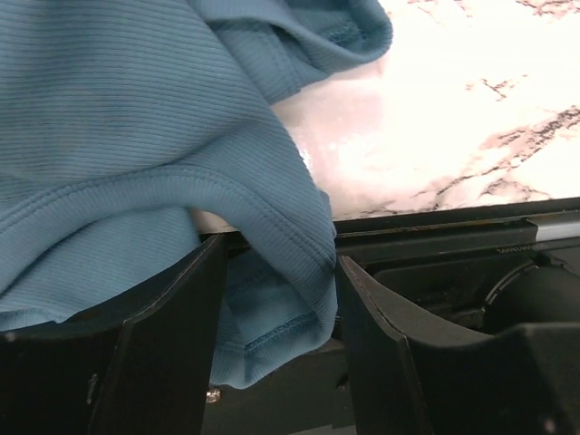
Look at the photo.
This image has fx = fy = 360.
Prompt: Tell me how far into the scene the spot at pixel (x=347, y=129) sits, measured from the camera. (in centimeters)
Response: I'd say 15.5 centimeters.

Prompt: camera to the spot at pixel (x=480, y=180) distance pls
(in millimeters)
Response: Its depth is about 182 millimeters.

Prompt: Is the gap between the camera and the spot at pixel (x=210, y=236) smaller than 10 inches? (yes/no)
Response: Yes

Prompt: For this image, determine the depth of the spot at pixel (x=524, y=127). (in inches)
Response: Close to 7.0 inches.

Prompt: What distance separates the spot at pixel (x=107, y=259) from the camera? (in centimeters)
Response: 13.9 centimeters, roughly.

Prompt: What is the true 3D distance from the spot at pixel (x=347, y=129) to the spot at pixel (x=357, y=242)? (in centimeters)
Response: It comes to 5.6 centimeters.

